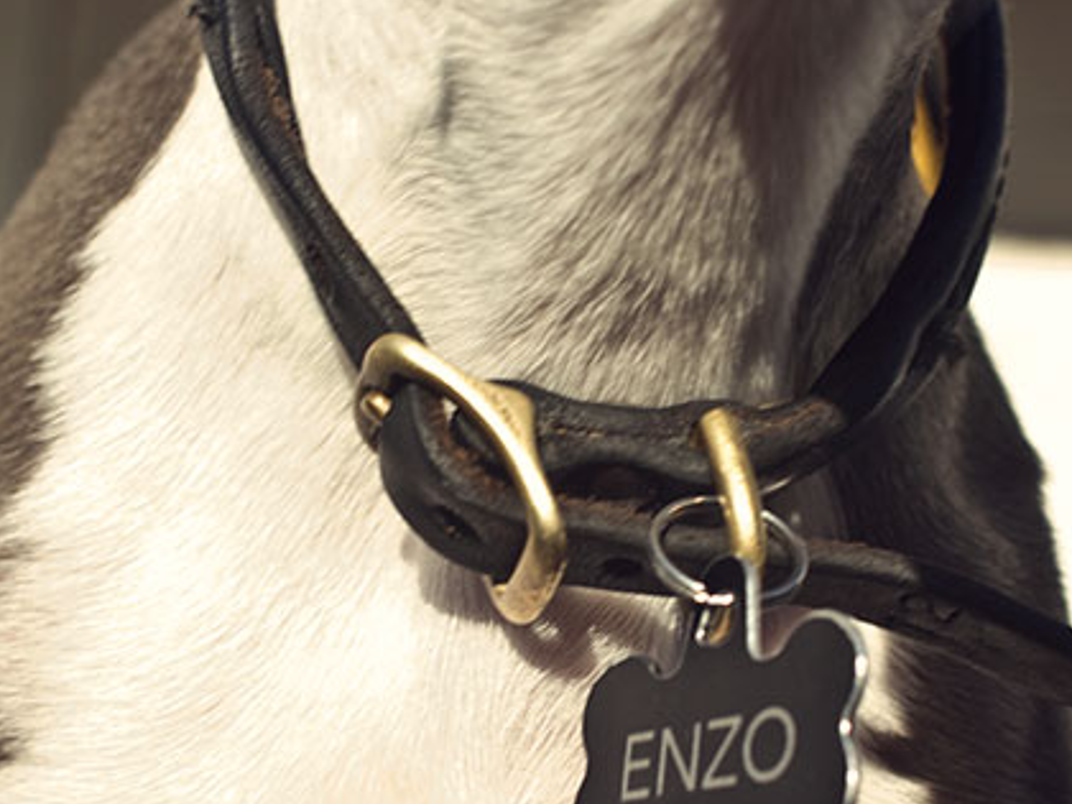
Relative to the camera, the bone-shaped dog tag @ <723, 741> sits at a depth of 395 mm.
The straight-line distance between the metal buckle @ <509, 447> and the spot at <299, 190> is 51 mm.
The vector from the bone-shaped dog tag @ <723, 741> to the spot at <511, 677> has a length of 47 mm.
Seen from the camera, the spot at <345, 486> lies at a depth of 445 mm.
